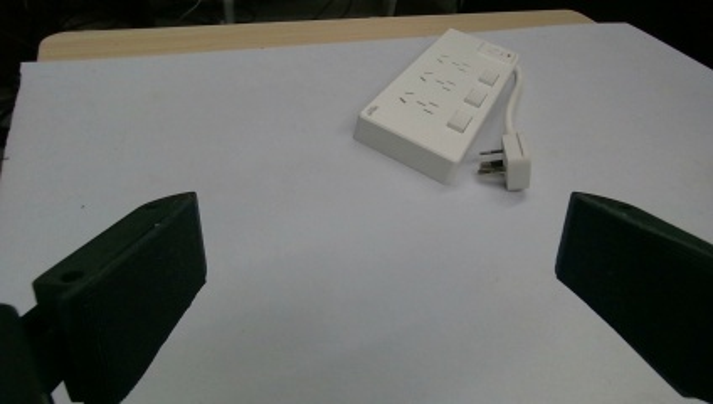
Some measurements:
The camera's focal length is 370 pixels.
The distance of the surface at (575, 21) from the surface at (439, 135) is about 47.3 centimetres.
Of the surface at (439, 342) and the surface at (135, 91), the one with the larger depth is the surface at (135, 91).
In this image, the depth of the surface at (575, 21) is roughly 57.5 centimetres.
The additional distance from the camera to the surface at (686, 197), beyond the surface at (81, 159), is 6.2 centimetres.
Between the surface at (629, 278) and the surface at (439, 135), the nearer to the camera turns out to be the surface at (629, 278).
